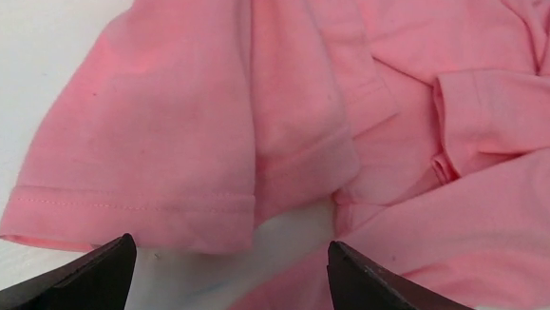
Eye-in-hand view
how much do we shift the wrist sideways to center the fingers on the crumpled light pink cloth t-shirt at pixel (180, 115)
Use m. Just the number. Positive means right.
-0.022
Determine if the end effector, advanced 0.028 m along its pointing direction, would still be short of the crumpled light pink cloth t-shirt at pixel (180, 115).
yes
